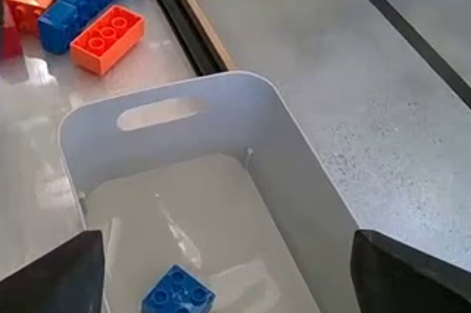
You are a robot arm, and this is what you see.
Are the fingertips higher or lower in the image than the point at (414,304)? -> Higher.
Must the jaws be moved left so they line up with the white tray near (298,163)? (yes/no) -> No.
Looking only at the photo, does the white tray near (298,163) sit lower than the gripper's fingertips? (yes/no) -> No.
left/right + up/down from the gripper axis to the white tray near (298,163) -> Right 0.061 metres; down 0.038 metres.
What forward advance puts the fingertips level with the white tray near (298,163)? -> Roughly 0.176 metres.
